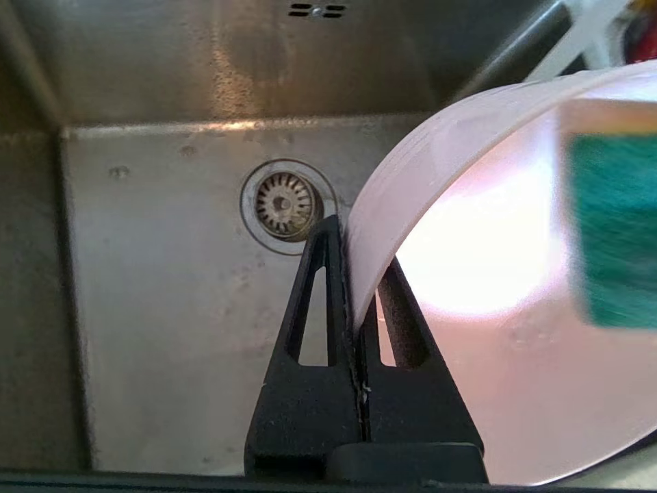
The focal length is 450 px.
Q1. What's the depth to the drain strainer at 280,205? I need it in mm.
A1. 522

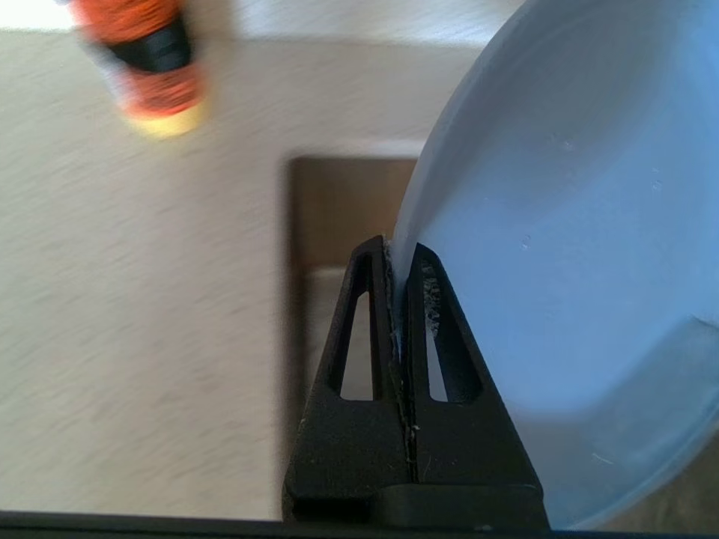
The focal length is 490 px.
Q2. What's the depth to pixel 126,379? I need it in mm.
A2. 264

